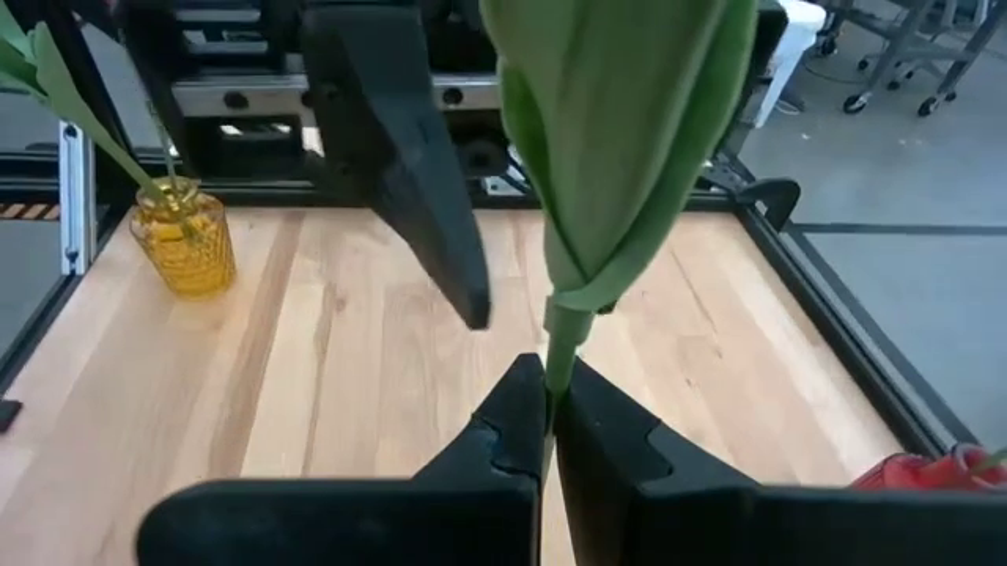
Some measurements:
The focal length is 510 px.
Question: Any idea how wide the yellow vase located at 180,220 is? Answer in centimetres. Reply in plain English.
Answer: Close to 7.3 cm.

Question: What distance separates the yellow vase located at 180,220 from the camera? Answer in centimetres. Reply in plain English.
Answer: It's about 42.9 cm away.

